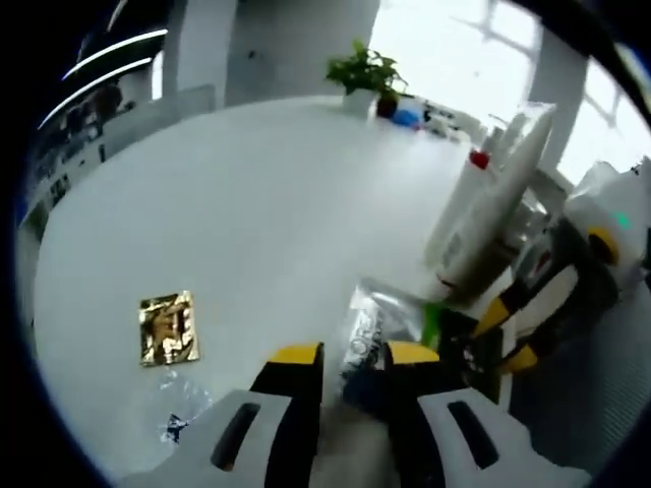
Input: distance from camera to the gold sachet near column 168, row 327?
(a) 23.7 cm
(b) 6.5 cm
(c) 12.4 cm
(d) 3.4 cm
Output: c
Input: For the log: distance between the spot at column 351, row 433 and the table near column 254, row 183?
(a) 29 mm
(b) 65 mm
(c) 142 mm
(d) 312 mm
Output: d
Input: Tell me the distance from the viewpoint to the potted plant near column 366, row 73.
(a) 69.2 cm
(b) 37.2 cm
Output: a
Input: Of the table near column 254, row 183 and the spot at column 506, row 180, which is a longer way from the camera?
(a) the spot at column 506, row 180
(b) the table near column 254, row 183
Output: b
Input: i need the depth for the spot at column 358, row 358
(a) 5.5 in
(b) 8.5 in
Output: a
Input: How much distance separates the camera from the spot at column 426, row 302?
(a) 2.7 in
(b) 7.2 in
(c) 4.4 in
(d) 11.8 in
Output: b
